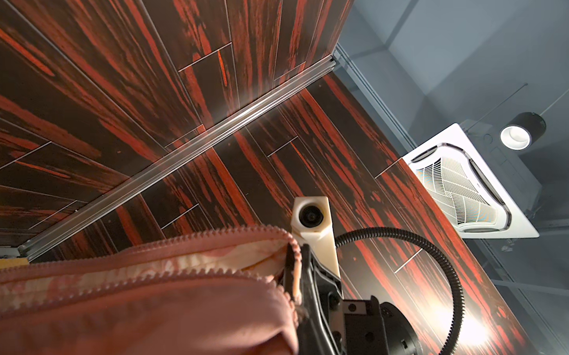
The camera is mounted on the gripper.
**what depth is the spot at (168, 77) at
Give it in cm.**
47.3 cm.

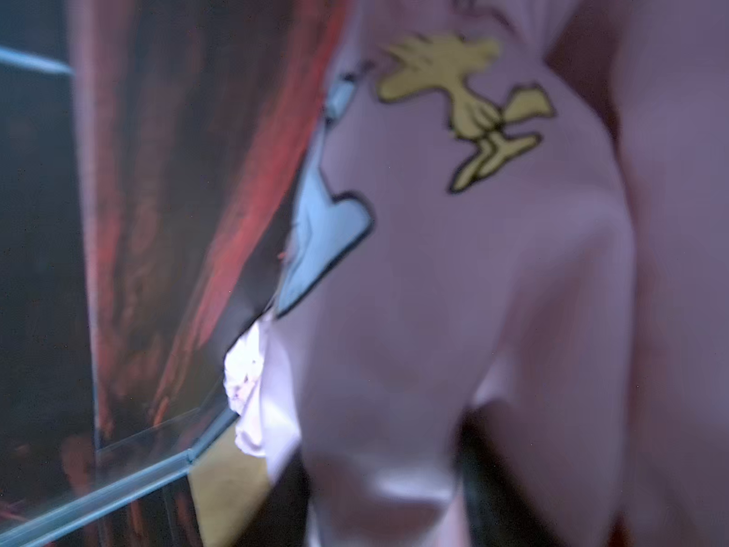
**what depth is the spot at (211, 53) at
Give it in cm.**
9.6 cm.

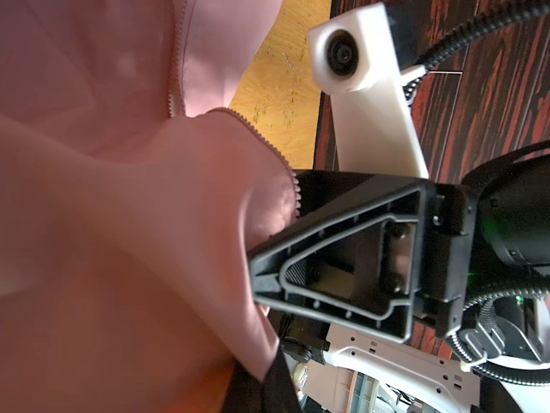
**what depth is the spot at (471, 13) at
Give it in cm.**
54.9 cm.

